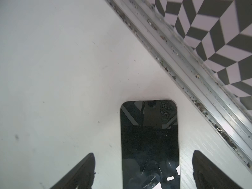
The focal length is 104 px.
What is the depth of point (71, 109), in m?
0.146
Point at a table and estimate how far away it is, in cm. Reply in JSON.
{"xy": [43, 65], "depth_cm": 15.2}
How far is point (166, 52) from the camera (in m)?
0.162
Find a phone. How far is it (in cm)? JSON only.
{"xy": [149, 139], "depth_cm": 13.2}
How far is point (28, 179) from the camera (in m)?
0.145
